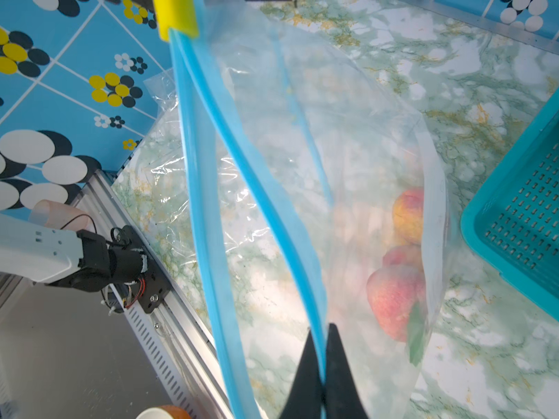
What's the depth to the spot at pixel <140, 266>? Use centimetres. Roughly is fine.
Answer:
~52 centimetres
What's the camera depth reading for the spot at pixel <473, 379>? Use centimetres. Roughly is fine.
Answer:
~28 centimetres
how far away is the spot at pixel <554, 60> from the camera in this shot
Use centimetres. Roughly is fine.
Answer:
~30 centimetres
